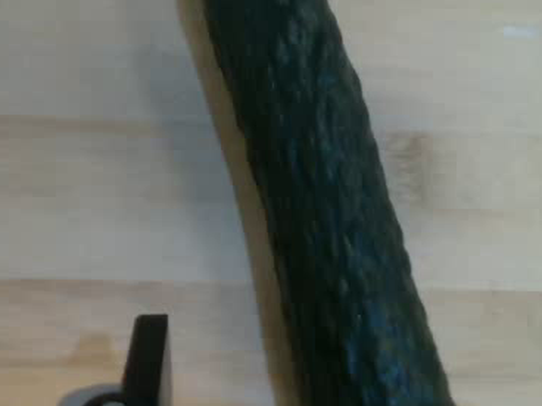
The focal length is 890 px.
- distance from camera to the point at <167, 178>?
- 26 centimetres
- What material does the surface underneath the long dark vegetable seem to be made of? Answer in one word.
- Wood
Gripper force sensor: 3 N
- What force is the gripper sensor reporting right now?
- 3 N
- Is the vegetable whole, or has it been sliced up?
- The part of it in view is unsliced.
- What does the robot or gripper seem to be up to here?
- Perhaps approaching a cucumber to grasp it
